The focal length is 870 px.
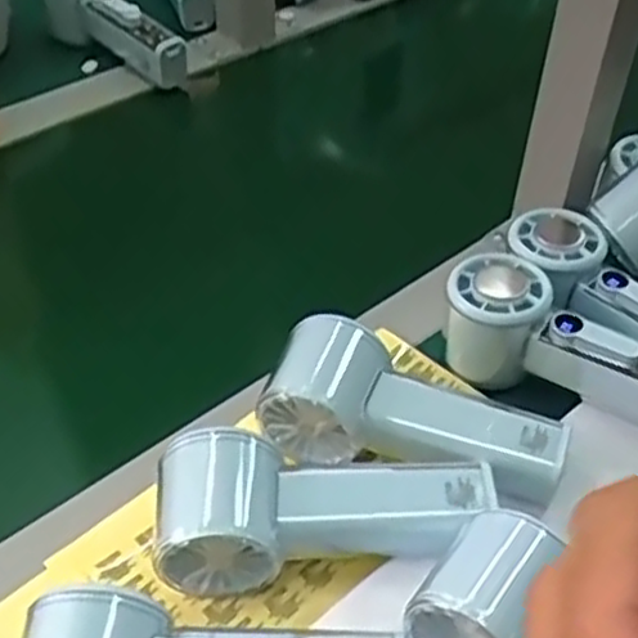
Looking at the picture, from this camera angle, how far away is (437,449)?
16.62 inches

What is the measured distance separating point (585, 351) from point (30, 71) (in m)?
0.524

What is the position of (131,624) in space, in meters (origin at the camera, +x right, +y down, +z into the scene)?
(-0.073, 0.120, 0.339)

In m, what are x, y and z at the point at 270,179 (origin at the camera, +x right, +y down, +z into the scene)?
(-0.055, -0.161, 1.030)

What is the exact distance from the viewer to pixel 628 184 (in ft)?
1.780

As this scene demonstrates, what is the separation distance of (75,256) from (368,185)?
1.235 feet

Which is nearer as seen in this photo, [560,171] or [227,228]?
[560,171]

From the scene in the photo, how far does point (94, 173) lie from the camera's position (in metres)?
1.053

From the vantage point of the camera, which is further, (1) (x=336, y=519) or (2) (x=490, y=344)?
(2) (x=490, y=344)

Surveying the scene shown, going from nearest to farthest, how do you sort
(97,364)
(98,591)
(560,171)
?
(98,591), (560,171), (97,364)

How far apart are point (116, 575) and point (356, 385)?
0.475 feet

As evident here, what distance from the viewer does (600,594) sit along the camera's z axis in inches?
5.59

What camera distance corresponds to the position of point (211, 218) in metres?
1.080

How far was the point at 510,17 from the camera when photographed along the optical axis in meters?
0.966

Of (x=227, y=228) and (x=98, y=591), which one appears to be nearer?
(x=98, y=591)

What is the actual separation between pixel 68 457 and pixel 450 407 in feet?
2.841

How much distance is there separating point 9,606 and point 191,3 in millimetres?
552

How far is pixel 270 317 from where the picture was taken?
3.737 feet

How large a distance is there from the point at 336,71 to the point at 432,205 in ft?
0.619

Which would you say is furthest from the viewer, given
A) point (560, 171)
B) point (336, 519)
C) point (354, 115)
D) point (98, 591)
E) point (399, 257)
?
point (399, 257)

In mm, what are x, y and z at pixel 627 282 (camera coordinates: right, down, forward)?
(175, -21, 486)

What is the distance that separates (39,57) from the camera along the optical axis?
74.7 cm

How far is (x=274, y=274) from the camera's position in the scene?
3.608 feet
